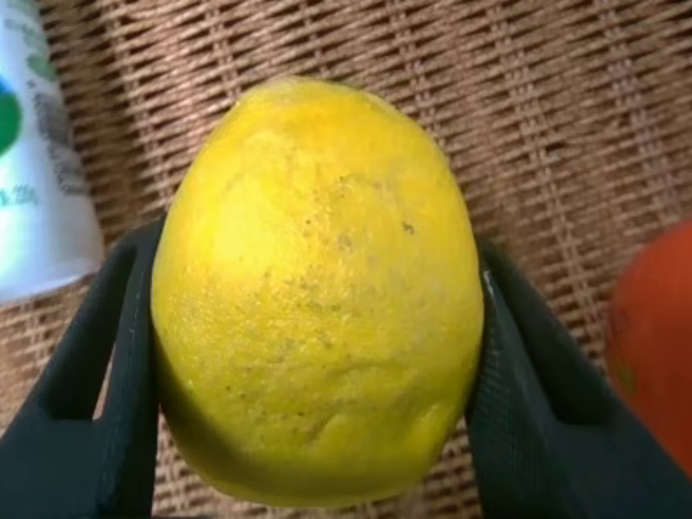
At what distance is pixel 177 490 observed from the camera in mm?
174

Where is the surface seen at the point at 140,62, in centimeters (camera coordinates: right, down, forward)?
(-6.6, -6.3, 17.5)

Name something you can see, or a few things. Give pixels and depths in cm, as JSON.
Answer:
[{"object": "yellow lemon", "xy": [315, 290], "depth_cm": 8.6}]

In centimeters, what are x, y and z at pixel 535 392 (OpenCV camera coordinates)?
(2.8, 2.0, 9.1)

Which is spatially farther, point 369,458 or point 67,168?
point 67,168

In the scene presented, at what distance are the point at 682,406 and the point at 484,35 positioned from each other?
0.379 feet

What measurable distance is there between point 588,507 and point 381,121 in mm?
65

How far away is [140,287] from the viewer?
101mm

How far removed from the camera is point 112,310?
0.10m

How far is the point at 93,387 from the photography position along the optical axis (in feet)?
0.29

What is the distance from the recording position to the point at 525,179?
0.18m

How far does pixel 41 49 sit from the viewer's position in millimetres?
146

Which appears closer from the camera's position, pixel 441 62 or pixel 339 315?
pixel 339 315

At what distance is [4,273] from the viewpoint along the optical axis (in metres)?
0.13

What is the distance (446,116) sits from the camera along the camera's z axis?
0.18 m

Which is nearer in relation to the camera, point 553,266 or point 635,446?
point 635,446

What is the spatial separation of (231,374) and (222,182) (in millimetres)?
31

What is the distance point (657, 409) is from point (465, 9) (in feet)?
0.41
